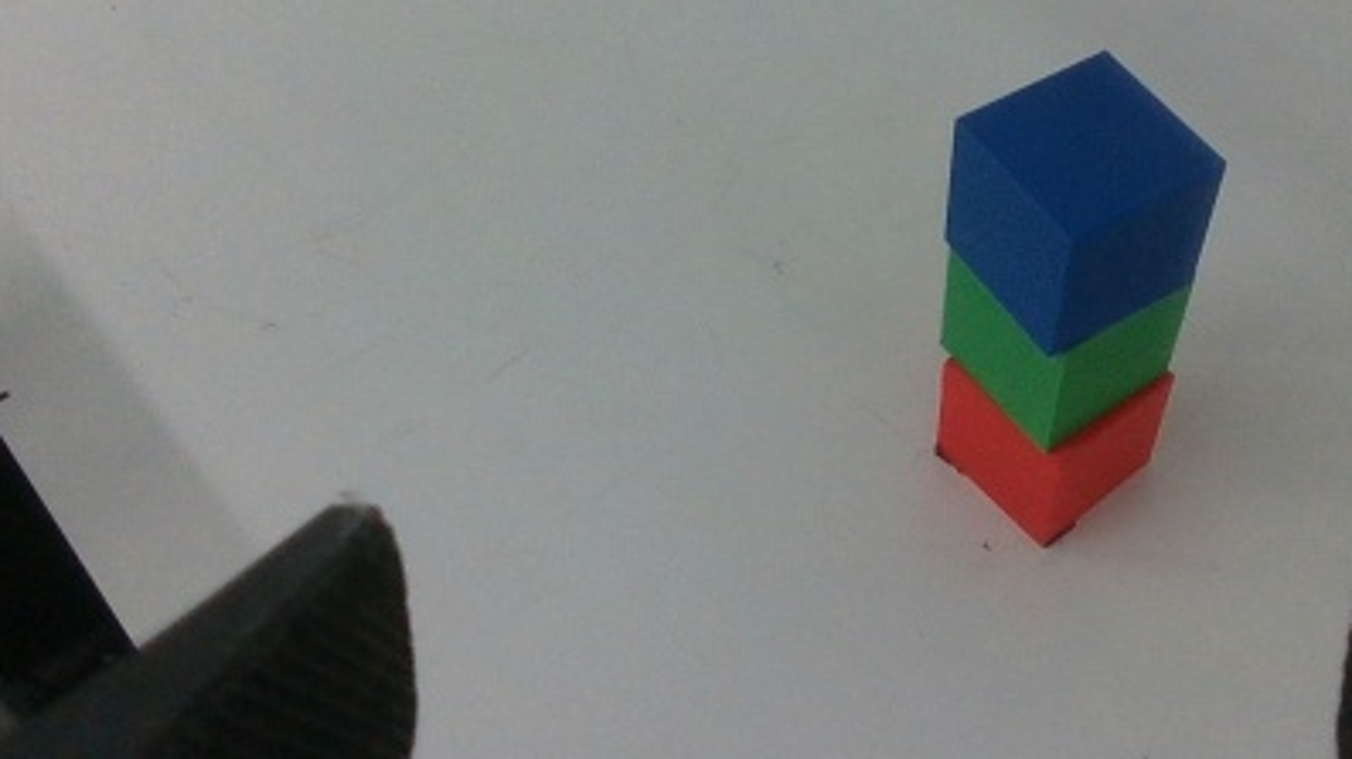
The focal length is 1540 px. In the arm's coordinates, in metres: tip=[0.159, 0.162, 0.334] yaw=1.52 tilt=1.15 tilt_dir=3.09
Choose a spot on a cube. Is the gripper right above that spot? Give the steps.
Cube: at (1081, 168)
Where the gripper would land: below the picture
Error right in the picture ≈ 0.065 m
Error up in the picture ≈ 0.220 m
Picture right, in the arm's axes = (cos(yaw), sin(yaw)) = (cos(1.52), sin(1.52)) = (0.051, 0.999)
Picture up, in the arm's axes = (-sin(yaw), cos(yaw)) = (-0.999, 0.051)
Move = error right × picture right + error up × picture up = 0.065 × (0.051, 0.999) + 0.220 × (-0.999, 0.051) = (-0.216, 0.076) m
Target = tip + move = (0.159, 0.162) + (-0.216, 0.076) = (-0.057, 0.238) m
Length of the move = √((-0.216)² + 0.076²) = 0.229 m
Lined up (within 0.02 m)? 0.229 ≥ 0.02, so no
